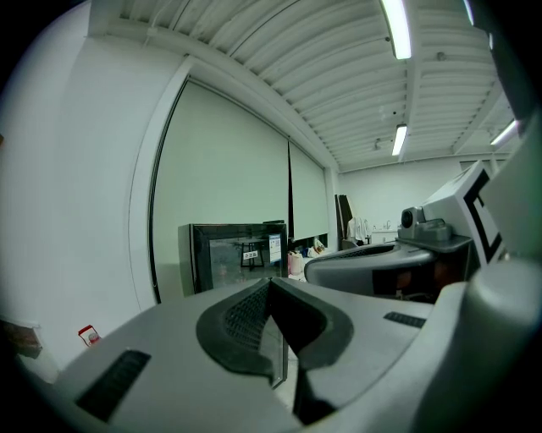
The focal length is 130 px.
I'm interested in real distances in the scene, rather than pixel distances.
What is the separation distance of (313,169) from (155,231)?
9.759 feet

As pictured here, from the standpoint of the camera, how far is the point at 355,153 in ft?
9.775

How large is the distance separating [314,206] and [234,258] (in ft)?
8.183

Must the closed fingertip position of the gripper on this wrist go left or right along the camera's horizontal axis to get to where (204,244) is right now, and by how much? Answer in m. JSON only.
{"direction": "left", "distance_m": 0.183}

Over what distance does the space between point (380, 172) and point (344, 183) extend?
4.052 ft

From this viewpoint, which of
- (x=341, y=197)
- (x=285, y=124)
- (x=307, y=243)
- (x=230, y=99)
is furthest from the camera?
(x=341, y=197)

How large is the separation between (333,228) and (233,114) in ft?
10.770

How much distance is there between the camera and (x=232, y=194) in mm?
1227

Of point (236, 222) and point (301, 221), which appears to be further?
point (301, 221)

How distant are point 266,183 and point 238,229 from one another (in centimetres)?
129.9

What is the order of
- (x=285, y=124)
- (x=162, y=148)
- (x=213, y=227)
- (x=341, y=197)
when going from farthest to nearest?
(x=341, y=197) → (x=285, y=124) → (x=162, y=148) → (x=213, y=227)

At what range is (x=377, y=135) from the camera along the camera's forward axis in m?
2.098

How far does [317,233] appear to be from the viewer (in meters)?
2.643

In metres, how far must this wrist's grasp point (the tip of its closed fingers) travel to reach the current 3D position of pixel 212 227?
0.281

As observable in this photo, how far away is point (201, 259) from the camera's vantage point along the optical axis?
30.8cm

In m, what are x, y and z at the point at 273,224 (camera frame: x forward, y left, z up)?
(0.502, -0.013, -0.036)

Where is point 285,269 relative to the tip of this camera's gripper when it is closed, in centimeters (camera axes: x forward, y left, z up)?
(42.6, -6.2, -18.5)

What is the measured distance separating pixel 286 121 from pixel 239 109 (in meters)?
0.766

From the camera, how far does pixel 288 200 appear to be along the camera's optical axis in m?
1.980

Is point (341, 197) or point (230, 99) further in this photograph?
point (341, 197)

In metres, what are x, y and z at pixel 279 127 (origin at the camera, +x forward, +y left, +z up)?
(1.833, -0.163, 1.439)

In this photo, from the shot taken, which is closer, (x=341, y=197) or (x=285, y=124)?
(x=285, y=124)

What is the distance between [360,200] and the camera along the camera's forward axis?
3.494 metres

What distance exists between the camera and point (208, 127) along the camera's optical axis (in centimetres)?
101.8

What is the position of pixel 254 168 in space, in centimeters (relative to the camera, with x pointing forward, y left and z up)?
(146.2, 18.3, 55.8)

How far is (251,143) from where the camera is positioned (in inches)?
56.49

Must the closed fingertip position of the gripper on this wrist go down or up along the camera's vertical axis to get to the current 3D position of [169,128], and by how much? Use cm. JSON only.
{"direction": "up", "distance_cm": 75.7}
